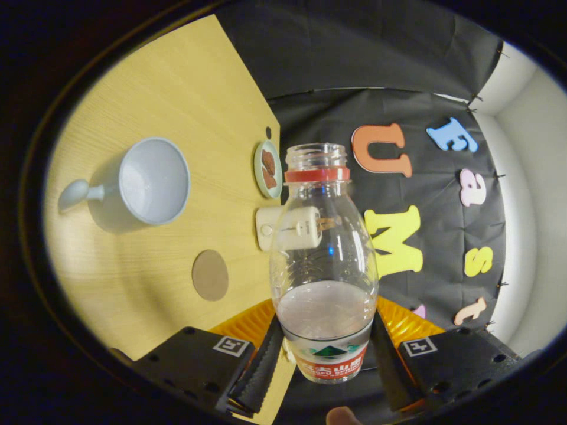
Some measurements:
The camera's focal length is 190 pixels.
The range from the camera to the spot at (471, 165) is 71.9 cm.
Of the spot at (452, 234) and the spot at (306, 183), nearest the camera position is the spot at (306, 183).
The spot at (309, 275) is at a depth of 8.8 cm.
